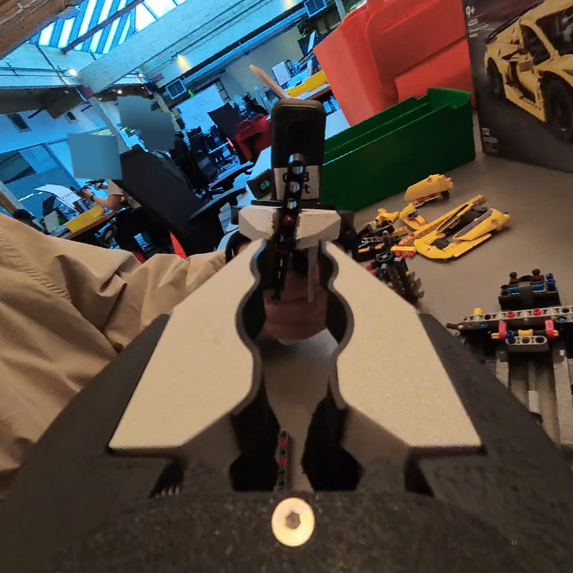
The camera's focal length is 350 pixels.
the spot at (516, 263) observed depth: 32.9 cm.
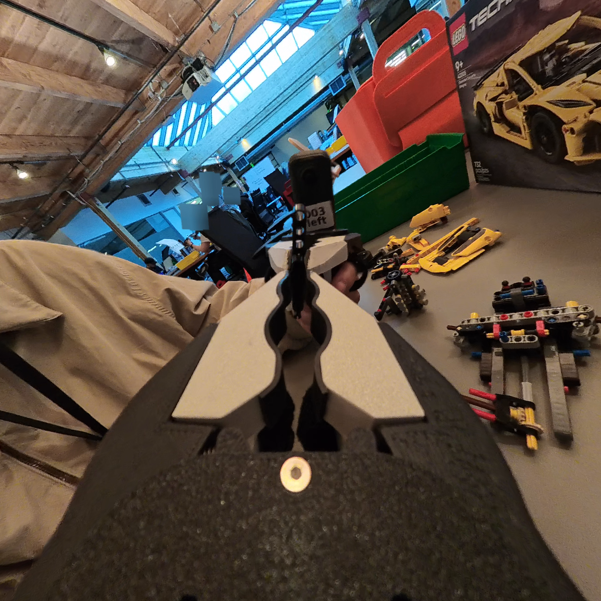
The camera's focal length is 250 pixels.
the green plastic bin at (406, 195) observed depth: 52.3 cm.
